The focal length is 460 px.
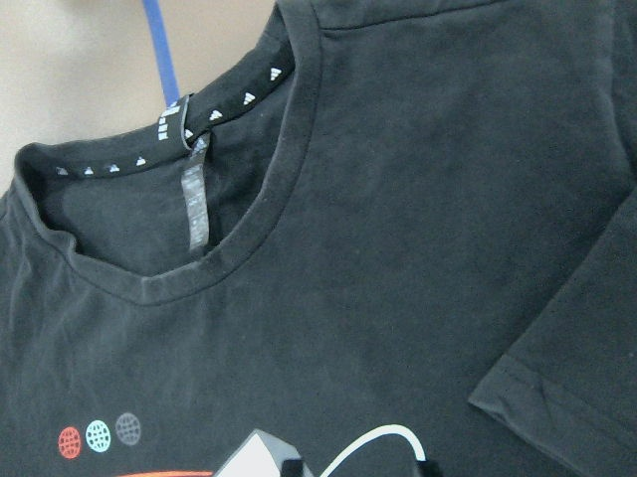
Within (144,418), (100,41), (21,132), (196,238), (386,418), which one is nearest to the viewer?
(386,418)

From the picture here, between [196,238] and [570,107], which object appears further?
[196,238]

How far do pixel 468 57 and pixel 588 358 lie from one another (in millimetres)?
132

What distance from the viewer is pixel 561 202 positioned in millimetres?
179

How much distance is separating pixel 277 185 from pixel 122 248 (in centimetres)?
10.5

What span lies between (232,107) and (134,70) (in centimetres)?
8.1

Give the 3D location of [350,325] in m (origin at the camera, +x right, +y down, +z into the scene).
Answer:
(0.014, 0.041, 0.212)

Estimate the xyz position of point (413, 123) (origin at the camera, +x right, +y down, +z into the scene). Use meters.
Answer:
(0.042, -0.051, 0.208)

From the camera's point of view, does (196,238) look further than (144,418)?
No

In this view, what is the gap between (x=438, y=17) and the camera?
0.681 ft

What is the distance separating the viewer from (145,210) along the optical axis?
254mm

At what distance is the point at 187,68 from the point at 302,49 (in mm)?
78

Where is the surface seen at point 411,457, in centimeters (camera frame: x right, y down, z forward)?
(4.0, 9.5, 19.8)

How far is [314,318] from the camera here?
0.218 m

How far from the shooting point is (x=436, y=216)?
0.659 feet

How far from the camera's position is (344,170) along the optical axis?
0.217m

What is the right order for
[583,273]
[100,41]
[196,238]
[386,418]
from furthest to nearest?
[100,41] → [196,238] → [386,418] → [583,273]

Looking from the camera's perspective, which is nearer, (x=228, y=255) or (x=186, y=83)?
(x=228, y=255)

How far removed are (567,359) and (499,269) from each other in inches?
1.63

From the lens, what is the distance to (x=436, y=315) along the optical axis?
0.649ft

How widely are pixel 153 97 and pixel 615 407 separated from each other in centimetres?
27.0

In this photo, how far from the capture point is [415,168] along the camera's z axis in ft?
0.675

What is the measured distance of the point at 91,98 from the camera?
0.287 m
